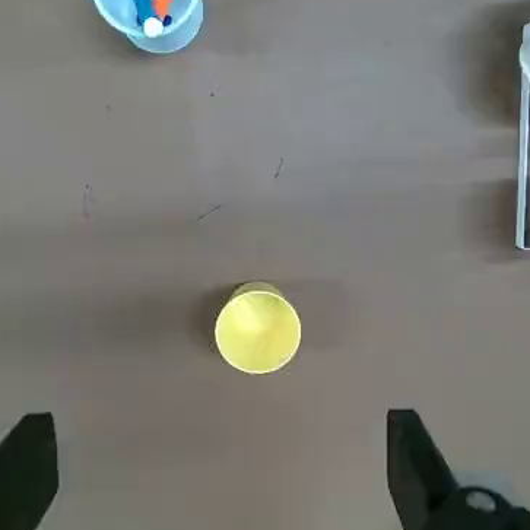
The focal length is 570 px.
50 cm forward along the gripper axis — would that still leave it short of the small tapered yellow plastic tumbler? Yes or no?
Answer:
no
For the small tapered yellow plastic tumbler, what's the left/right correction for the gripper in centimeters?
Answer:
Probably 0.9 cm to the right.
